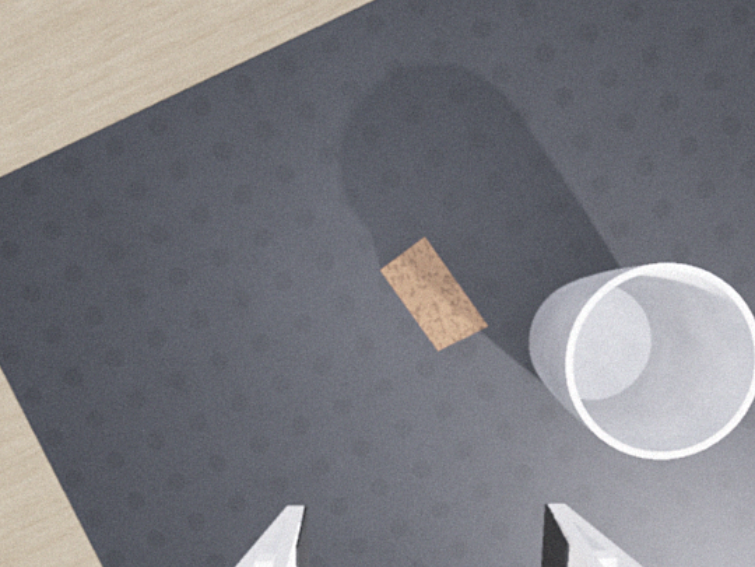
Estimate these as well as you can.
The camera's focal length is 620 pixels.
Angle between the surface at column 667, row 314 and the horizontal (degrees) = 85
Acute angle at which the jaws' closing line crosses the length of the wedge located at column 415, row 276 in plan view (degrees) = 54
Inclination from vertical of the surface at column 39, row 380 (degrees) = 90
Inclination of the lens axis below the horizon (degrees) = 90
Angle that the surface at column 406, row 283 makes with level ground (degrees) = 49
